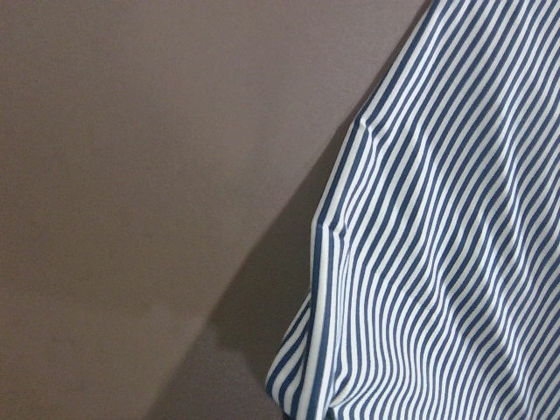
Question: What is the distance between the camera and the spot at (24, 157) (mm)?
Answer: About 172 mm.

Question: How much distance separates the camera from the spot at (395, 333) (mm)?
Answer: Approximately 219 mm.

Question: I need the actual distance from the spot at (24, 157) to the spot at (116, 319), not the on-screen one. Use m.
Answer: Close to 0.081 m.

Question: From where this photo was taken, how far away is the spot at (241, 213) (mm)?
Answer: Close to 195 mm.

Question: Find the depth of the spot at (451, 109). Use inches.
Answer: 8.8 in.

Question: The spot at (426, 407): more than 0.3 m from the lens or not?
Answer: No

